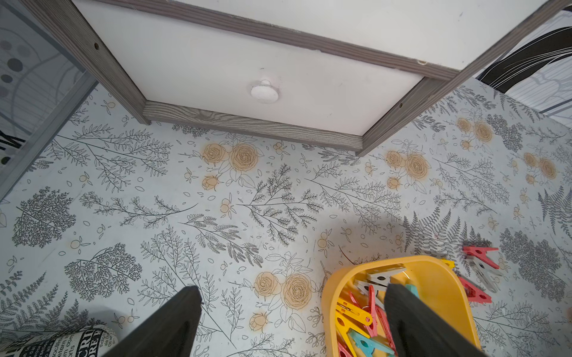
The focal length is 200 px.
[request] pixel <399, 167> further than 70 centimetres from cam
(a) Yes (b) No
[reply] b
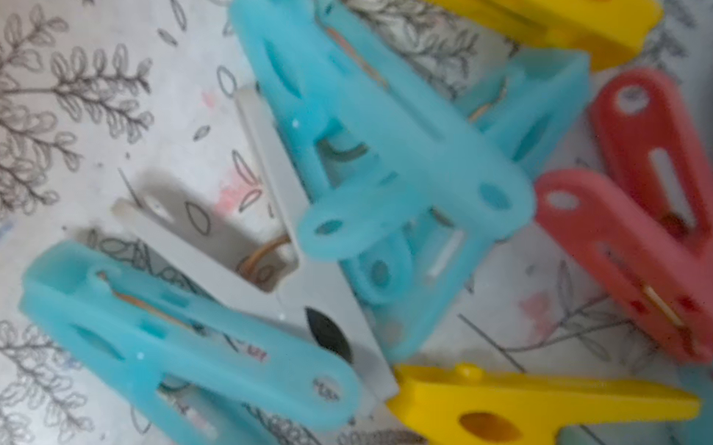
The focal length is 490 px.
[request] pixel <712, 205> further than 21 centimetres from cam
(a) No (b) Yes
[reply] a
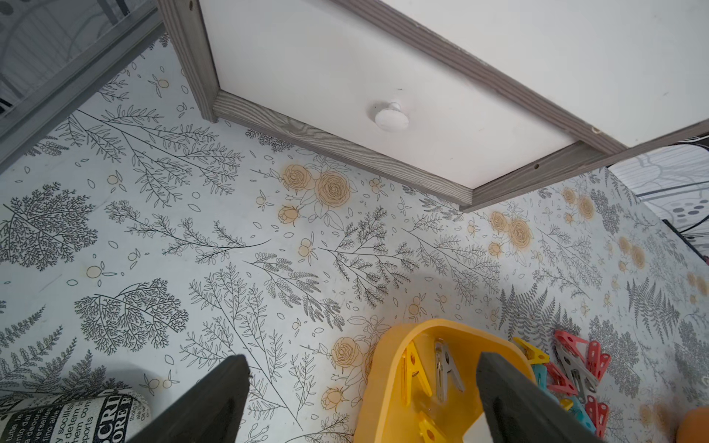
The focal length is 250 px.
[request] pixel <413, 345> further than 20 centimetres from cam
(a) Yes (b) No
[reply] a
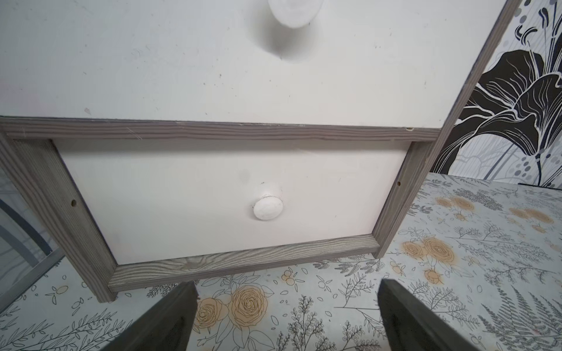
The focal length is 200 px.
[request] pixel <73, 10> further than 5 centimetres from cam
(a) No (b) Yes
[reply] b
